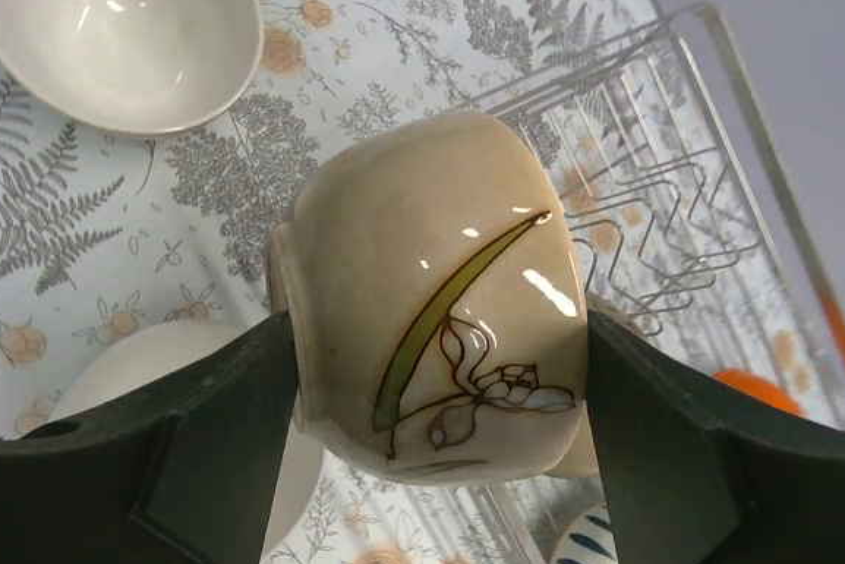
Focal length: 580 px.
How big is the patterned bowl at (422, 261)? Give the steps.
True size ≈ 9.0 cm
Edge pixels: (390, 132), (469, 480)
Apparent size = √((469 − 390)² + (480 − 132)²) = 357 px
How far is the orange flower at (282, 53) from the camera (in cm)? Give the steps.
True size ≈ 2.9 cm
Edge pixels: (280, 73), (285, 29)
Apparent size = √((285 − 280)² + (73 − 29)²) = 44 px
Distance from the camera = focal length × true size ÷ apparent size = 580 × 2.9 ÷ 44 = 38.2 cm
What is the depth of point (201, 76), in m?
0.32
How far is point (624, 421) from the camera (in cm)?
11.1
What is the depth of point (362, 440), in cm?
13.5
